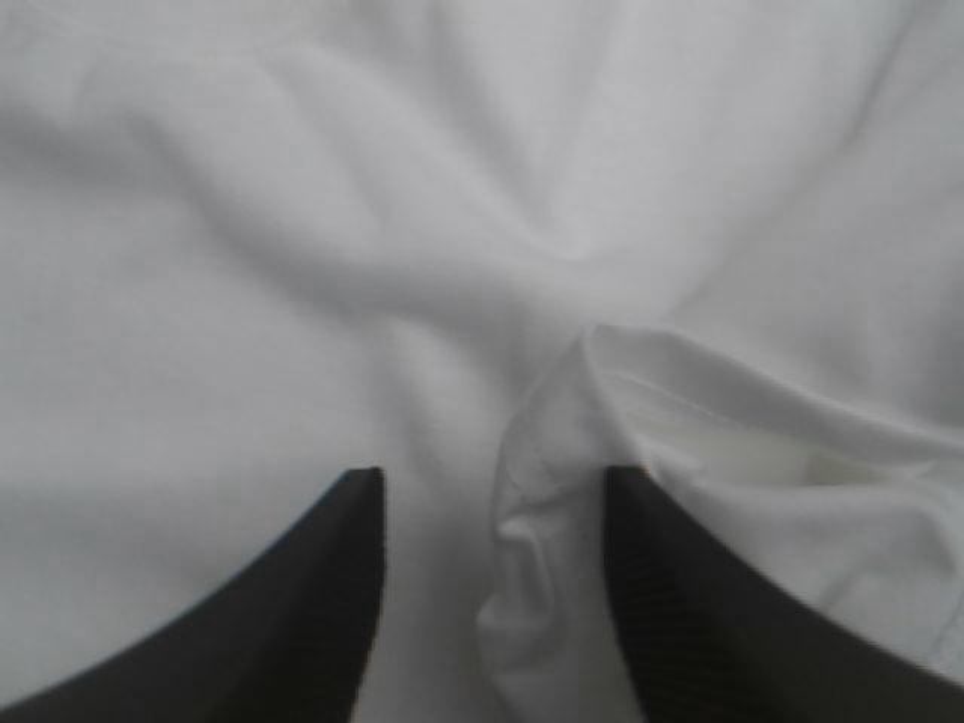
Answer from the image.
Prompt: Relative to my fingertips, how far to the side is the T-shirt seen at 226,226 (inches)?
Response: 2.7 in to the left, more or less.

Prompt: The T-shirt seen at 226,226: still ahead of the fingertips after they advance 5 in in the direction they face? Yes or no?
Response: no

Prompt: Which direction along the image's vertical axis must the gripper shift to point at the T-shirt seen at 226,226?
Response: Up, in the camera frame.

